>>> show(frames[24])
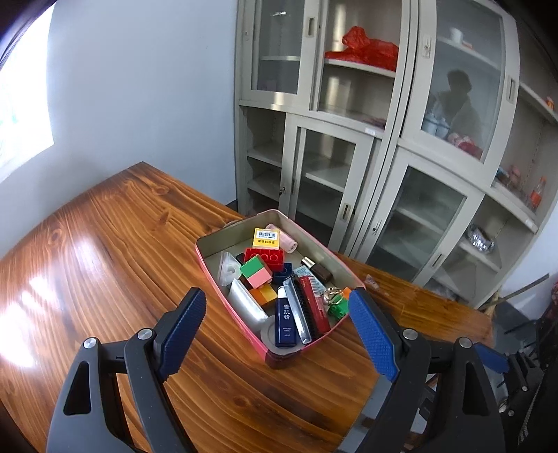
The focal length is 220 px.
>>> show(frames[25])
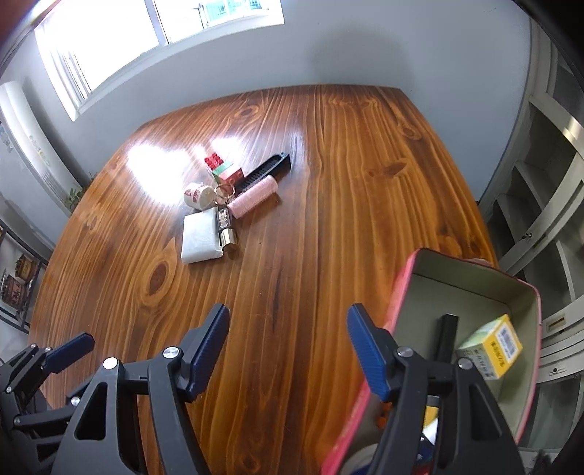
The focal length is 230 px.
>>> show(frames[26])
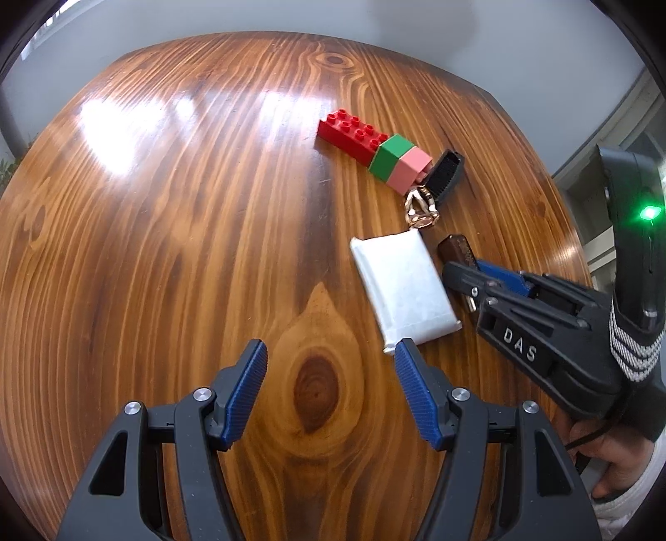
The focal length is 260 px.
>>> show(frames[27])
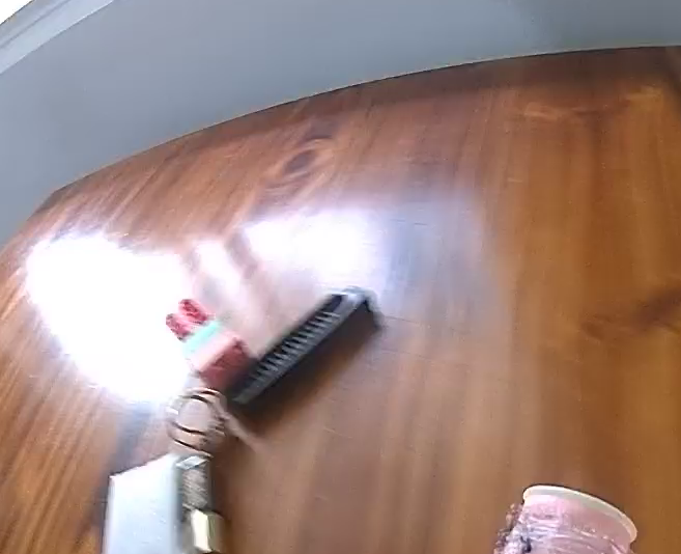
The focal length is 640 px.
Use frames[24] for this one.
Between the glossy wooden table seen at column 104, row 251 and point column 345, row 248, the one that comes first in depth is the glossy wooden table seen at column 104, row 251.
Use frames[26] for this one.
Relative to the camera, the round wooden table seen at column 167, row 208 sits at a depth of 15.9 centimeters.
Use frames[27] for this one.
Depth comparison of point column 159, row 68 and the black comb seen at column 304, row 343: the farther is point column 159, row 68.
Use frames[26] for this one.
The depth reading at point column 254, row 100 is 22.3 centimeters.
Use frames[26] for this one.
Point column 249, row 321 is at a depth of 14.4 centimeters.
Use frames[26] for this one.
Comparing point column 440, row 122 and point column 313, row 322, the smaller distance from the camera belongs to point column 313, row 322.
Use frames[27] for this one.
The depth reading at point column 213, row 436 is 35.7 centimeters.
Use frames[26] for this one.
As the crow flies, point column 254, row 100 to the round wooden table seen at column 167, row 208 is 16.2 centimeters.
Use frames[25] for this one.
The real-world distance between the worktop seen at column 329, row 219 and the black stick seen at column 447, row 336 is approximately 19.2 centimeters.
